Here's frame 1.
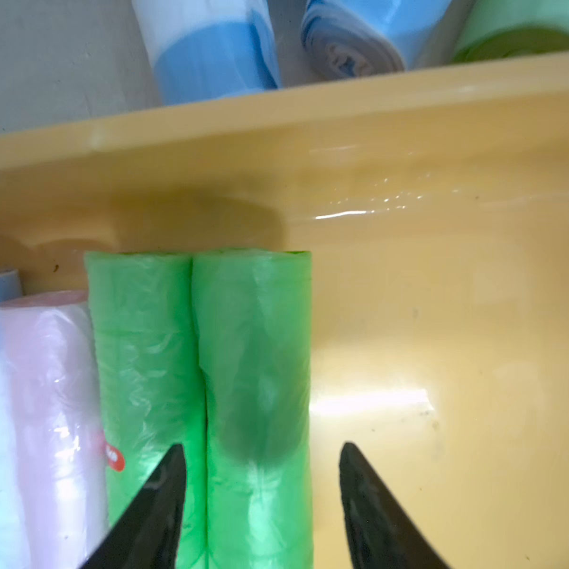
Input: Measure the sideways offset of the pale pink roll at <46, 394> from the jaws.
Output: The lateral shift required before the jaws line up with the pale pink roll at <46, 394> is 8.2 cm to the left.
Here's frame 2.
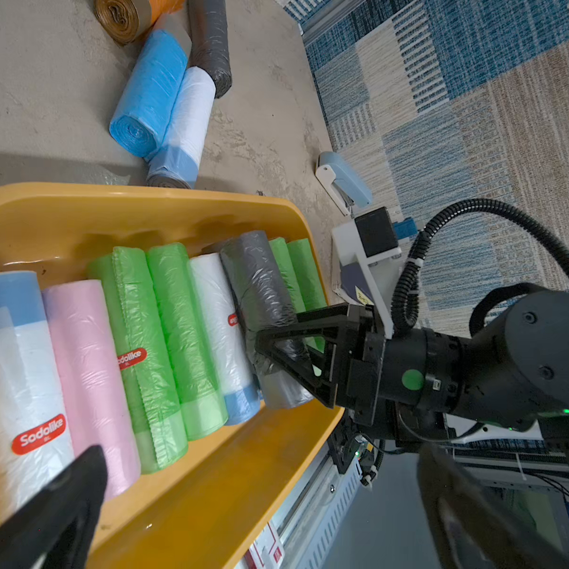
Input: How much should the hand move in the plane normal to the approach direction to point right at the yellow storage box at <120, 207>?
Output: The in-plane displacement between the gripper axis and the yellow storage box at <120, 207> amounts to 9.8 cm to the left and 2.9 cm up.
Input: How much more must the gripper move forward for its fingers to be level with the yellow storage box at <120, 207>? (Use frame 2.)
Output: Measured along the approach axis, the fingertips are short of the yellow storage box at <120, 207> by 15.0 cm.
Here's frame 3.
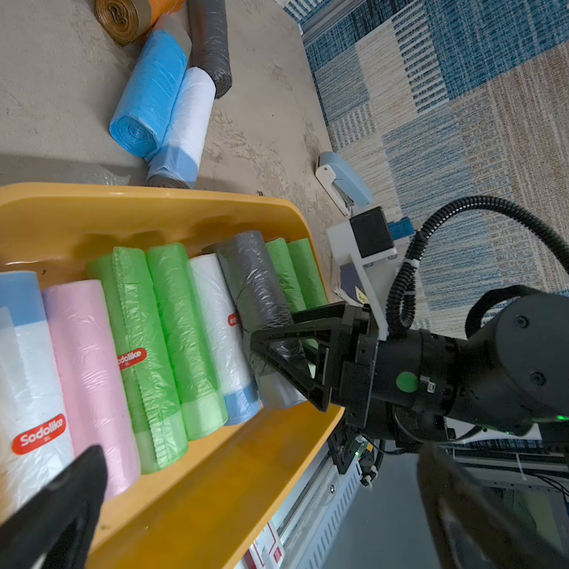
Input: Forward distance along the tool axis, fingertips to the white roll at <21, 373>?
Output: The remaining forward travel before the fingers are even with the white roll at <21, 373> is 6.6 cm.
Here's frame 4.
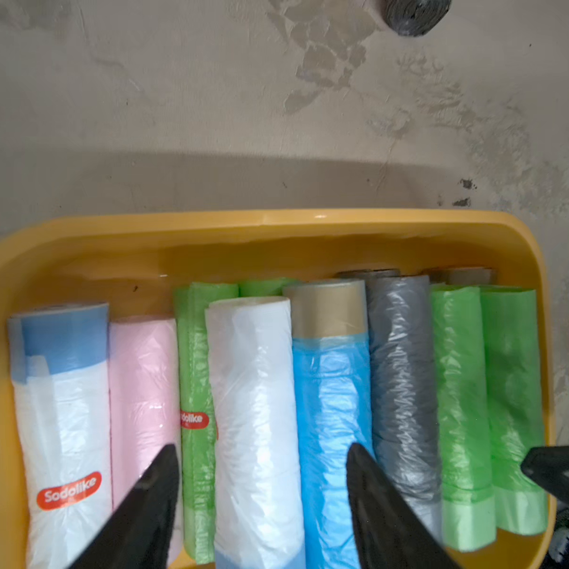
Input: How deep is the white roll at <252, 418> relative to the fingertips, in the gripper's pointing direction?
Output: Along the gripper's pointing direction, the white roll at <252, 418> lies ahead of the fingertips by 4.2 cm.
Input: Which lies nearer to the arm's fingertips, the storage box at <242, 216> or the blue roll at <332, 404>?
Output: If you compare the storage box at <242, 216> and the blue roll at <332, 404>, the one nearest the gripper jaws is the blue roll.
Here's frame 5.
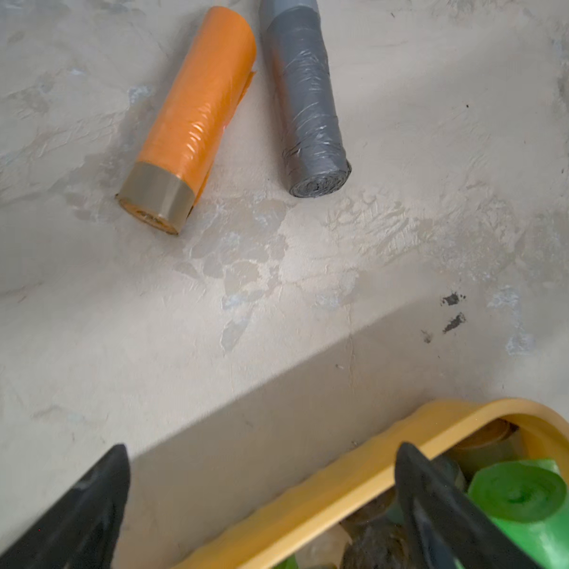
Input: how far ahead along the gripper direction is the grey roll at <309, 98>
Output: The gripper's remaining advance to be level with the grey roll at <309, 98> is 18.2 cm.
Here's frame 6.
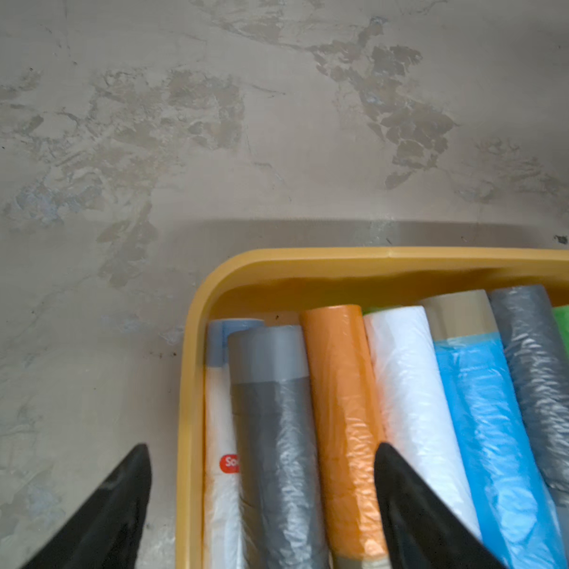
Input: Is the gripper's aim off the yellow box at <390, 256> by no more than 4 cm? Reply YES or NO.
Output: NO
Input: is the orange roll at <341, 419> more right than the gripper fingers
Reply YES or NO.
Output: YES
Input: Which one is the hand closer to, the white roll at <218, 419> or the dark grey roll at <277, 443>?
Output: Comparing distances from the fingertips to the white roll at <218, 419> and to the dark grey roll at <277, 443>, the shorter one belongs to the dark grey roll.
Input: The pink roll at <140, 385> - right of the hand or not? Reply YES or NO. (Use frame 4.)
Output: NO
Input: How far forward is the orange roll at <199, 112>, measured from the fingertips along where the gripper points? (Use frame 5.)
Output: The axial distance from the jaws to the orange roll at <199, 112> is 16.5 cm.
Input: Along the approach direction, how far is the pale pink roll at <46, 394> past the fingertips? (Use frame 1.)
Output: Along where the gripper points, the separation between its tips and the pale pink roll at <46, 394> is 2.6 cm.
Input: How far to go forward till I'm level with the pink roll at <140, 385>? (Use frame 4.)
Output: The pink roll at <140, 385> lies ahead of the gripper tips, along the gripper axis, by 6.6 cm.
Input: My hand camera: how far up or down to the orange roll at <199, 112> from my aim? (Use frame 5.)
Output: The up/down offset of the orange roll at <199, 112> from the tool axis, in the tool frame, is 8.3 cm up.
